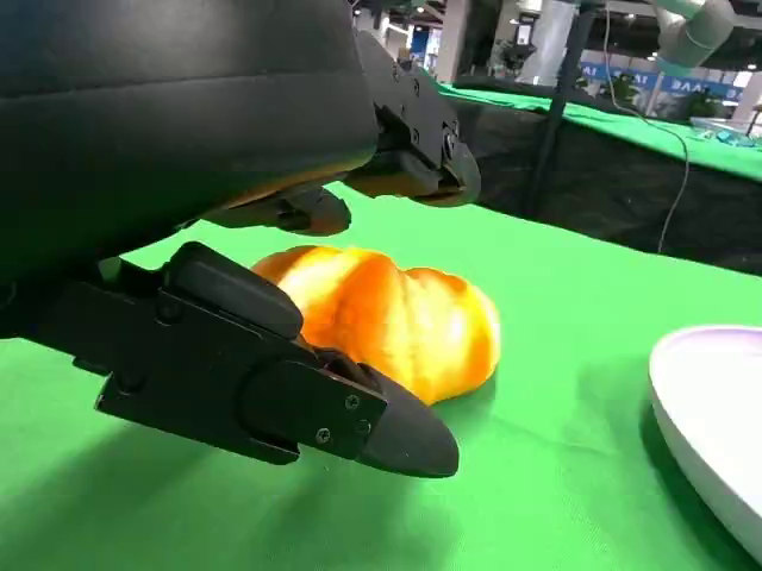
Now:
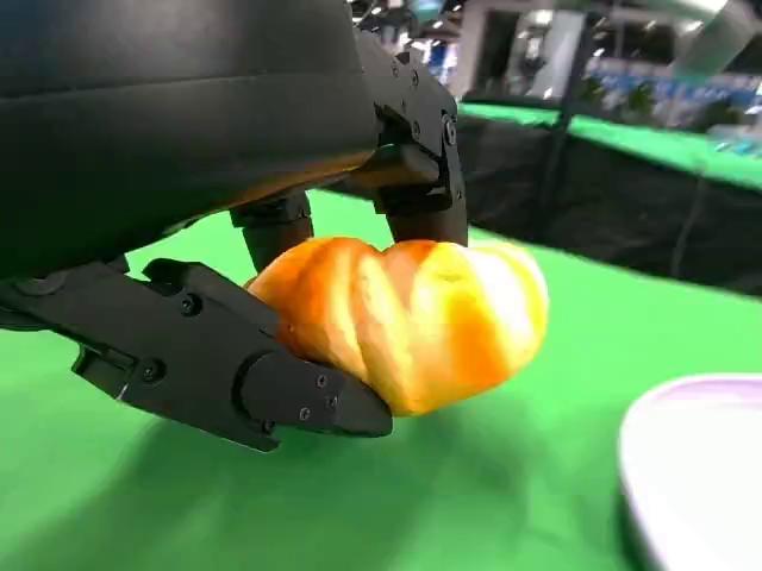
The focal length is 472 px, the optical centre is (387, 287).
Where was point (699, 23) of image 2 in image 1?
[681, 17]
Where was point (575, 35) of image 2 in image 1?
[565, 23]
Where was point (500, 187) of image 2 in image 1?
[495, 171]
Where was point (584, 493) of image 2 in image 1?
[619, 419]
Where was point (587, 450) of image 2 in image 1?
[616, 387]
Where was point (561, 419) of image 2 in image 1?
[590, 363]
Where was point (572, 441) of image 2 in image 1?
[602, 381]
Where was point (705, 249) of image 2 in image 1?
[690, 231]
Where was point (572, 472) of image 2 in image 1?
[606, 404]
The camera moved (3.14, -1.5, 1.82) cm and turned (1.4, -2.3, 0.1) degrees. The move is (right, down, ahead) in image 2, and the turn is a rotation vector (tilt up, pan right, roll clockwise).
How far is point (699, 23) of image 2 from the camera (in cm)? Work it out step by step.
Match in image 1: (681, 17)
Lens distortion: small
Corrected for the turn = (681, 17) rotated by (-1.4, 2.3, -0.1) degrees = (703, 25)
Parallax in x = 703 - 699 = 4 px, too small to triangulate
Estimated depth ~ 122.7 cm
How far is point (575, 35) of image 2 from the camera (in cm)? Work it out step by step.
Match in image 1: (565, 23)
Lens distortion: small
Corrected for the turn = (565, 23) rotated by (-1.4, 2.3, -0.1) degrees = (584, 34)
Parallax in x = 584 - 575 = 9 px, too small to triangulate
Estimated depth ~ 141.8 cm
